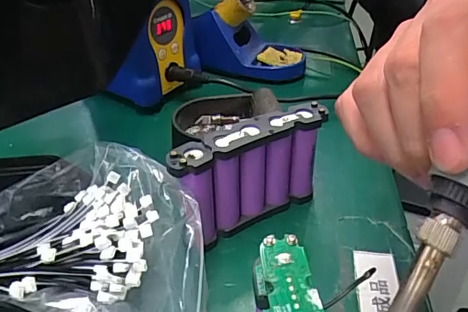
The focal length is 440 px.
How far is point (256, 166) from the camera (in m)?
0.298
